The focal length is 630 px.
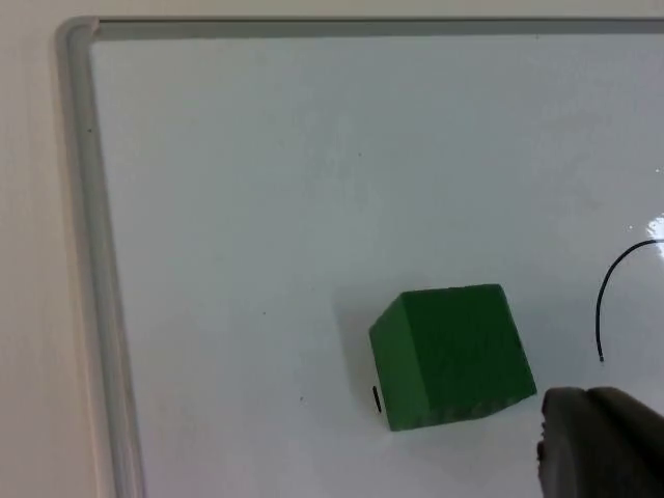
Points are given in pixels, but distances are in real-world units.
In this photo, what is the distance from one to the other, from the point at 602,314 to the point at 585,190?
86mm

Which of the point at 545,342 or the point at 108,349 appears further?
the point at 545,342

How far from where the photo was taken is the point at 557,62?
45.4cm

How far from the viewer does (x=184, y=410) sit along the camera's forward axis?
0.284 metres

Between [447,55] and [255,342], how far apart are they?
24.5cm

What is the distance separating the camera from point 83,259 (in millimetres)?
307

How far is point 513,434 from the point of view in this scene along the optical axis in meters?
0.314

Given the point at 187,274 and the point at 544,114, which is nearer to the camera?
the point at 187,274

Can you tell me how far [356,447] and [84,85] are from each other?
242 mm

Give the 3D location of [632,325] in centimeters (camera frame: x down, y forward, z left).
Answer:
(3.7, 36.1, -16.6)

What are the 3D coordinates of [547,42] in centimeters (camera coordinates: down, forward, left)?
(-15.7, 46.2, -15.2)

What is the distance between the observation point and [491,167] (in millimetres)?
393

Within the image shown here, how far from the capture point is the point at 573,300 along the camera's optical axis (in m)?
0.360

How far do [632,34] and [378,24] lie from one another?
0.208 meters

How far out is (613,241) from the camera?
1.269 feet

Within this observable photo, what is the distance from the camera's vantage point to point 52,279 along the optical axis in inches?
11.77

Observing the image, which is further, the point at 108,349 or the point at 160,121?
the point at 160,121
